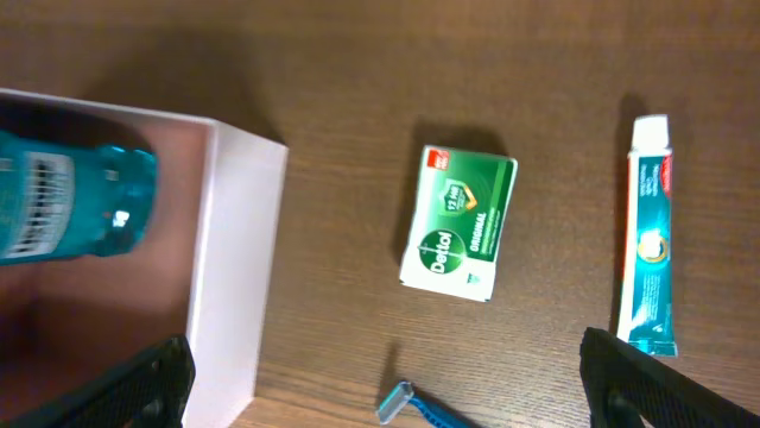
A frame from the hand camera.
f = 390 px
[request] What distance is the soap box at (466, 183) from the robot's fingertips?
[reply] 0.155 meters
[request] fingers to the teal mouthwash bottle how far
[reply] 0.217 meters
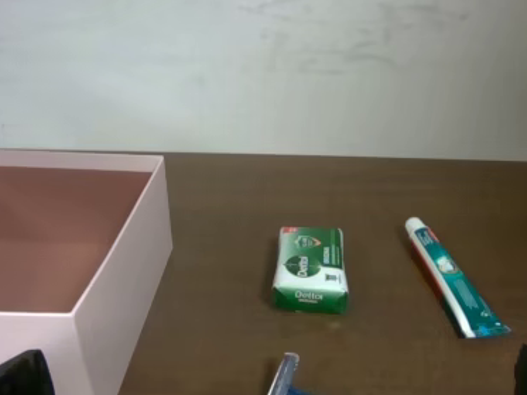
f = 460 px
[request] What distance is the green soap pack from the robot's fingertips?
[reply] 0.255 meters
[request] fingers to the toothpaste tube at (478, 323) how far
[reply] 0.289 meters
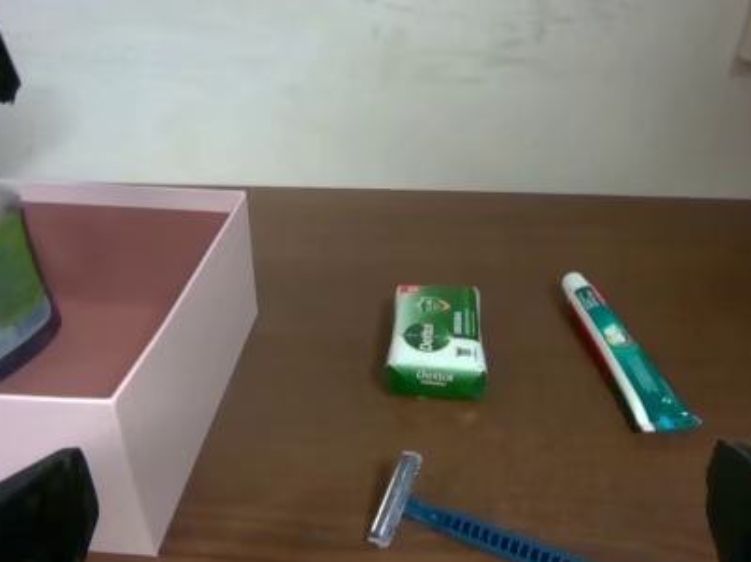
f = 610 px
[request] What distance is the toothpaste tube at (654, 404) from the robot's fingertips?
[reply] 0.291 meters
[request] fingers to the blue razor how far
[reply] 0.202 meters
